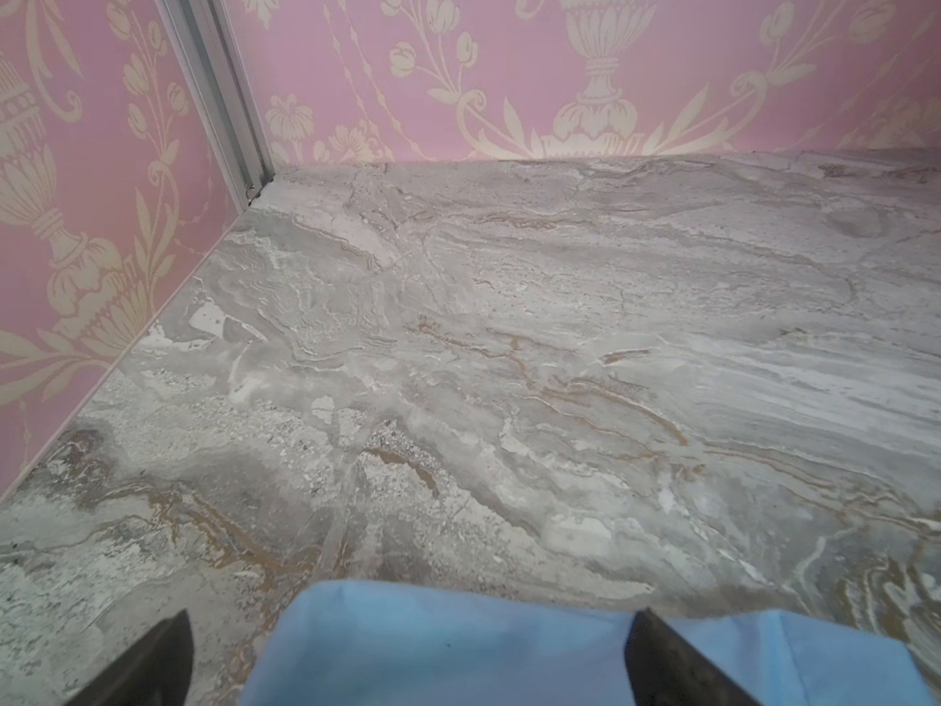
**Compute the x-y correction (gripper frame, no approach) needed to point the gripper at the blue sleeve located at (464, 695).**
1.5 centimetres right, then 3.8 centimetres down.

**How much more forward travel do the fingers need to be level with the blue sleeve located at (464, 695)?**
~1.0 centimetres.

